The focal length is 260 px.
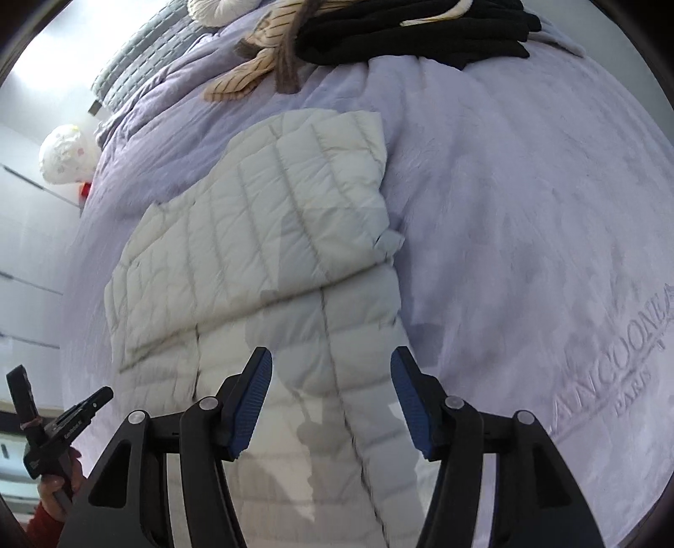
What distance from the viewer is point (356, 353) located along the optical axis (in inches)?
6.49

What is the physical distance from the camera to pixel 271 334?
0.191m

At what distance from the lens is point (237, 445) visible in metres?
0.065

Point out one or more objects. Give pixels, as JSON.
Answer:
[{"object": "grey quilted headboard", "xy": [138, 64]}, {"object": "white patterned round cushion", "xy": [66, 154]}]

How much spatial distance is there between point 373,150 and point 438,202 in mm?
68

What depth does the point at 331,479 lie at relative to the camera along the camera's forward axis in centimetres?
14.6

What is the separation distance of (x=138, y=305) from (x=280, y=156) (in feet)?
0.891

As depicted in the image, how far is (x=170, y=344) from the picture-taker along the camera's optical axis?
24.7 cm

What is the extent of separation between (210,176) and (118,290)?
0.252m

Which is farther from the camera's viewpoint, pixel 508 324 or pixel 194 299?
pixel 194 299

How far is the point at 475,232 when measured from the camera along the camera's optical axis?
0.170m

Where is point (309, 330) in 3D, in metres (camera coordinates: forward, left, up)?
(0.179, 0.016, -0.031)

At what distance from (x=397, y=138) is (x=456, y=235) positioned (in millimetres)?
115

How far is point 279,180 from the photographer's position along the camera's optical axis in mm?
216

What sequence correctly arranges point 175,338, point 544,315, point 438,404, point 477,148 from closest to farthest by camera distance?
point 438,404, point 544,315, point 477,148, point 175,338

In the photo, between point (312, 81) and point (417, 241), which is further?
point (312, 81)

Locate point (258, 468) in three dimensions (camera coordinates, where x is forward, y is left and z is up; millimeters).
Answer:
(166, 59, -146)

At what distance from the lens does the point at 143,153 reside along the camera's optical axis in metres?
0.582
